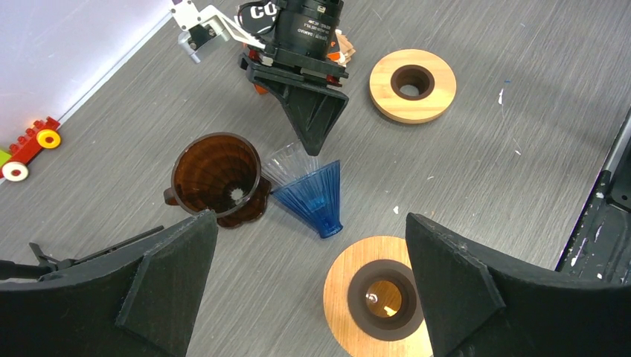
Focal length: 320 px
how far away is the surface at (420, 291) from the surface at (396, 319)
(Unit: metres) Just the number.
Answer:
0.143
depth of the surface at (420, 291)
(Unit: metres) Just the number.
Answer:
0.131
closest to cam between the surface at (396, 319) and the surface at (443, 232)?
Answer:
surface at (443, 232)
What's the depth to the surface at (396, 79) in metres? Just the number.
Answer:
0.461
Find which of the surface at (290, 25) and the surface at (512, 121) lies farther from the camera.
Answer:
surface at (512, 121)
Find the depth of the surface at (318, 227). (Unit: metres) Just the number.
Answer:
0.395
